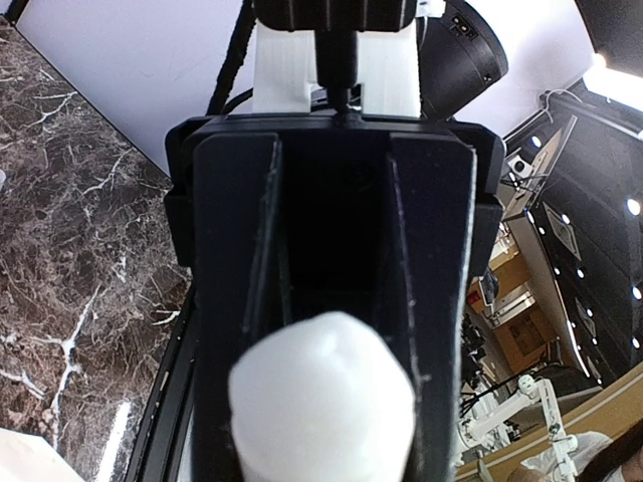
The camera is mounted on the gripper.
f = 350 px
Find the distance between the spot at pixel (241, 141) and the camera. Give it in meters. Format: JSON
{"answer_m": 0.070}
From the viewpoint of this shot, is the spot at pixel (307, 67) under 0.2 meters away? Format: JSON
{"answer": true}
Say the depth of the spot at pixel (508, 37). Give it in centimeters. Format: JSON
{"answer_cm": 53.9}
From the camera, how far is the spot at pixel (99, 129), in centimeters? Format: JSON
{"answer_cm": 53.4}
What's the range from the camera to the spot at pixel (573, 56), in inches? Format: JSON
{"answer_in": 21.3}
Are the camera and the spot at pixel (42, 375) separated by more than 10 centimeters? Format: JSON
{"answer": true}
